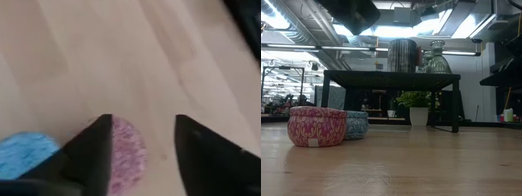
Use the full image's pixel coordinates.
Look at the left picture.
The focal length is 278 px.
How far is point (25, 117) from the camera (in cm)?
24.2
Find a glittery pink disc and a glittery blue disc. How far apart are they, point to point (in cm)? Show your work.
Glittery pink disc: at (128, 157), depth ~ 21.2 cm
Glittery blue disc: at (18, 157), depth ~ 20.0 cm
Difference in the image plane ~ 8.0 cm
Depth difference = 21.2 - 20.0 = 1.2 cm
Distance = sqrt(difference in the image plane**2 + depth difference**2) = sqrt(8.0**2 + 1.2**2) = 8.1 cm
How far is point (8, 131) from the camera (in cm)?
23.7
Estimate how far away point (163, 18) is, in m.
0.289
